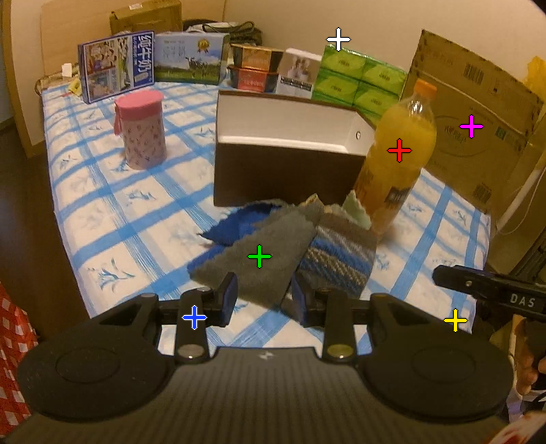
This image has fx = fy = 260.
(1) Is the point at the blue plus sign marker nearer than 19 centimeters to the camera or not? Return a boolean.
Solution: True
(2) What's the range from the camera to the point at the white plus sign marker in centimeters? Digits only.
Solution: 110.6
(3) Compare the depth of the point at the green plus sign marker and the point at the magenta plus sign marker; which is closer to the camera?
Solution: point at the green plus sign marker
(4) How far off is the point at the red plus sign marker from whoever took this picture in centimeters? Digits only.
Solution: 29.4
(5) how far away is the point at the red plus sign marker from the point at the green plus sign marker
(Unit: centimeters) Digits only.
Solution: 22.8
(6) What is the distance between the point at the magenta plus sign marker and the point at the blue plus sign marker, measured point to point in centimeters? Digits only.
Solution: 76.7
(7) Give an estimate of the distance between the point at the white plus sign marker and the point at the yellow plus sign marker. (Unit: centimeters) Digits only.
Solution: 139.1
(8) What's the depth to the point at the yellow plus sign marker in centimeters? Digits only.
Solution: 31.1
